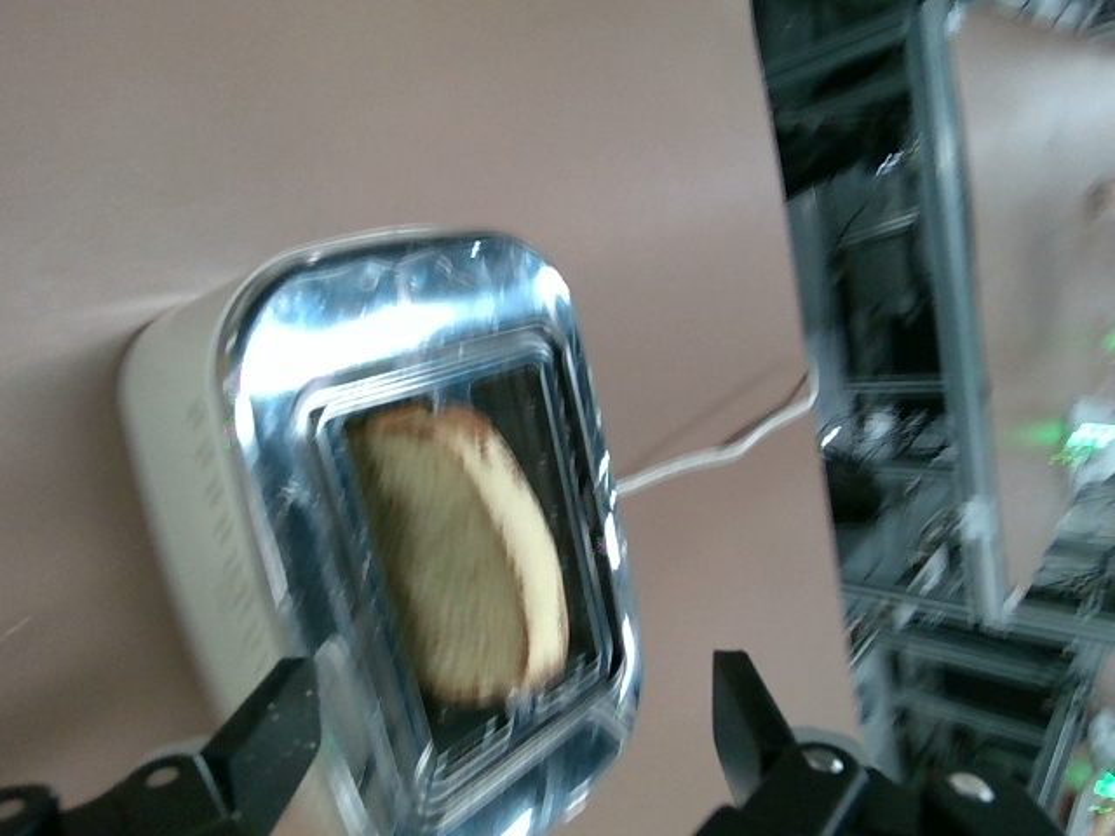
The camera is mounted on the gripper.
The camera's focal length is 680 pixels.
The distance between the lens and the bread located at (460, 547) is 9.0in.
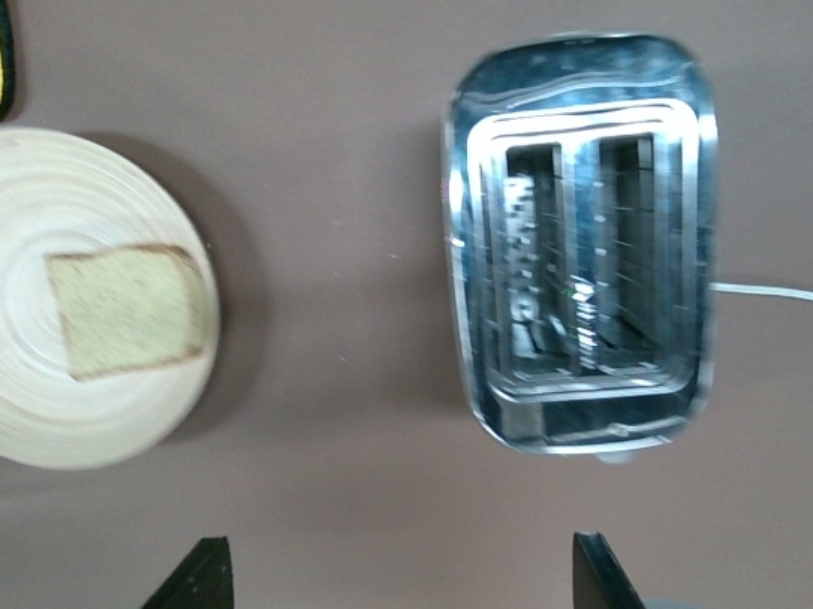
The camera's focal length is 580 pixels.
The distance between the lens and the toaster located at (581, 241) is 13.4in.
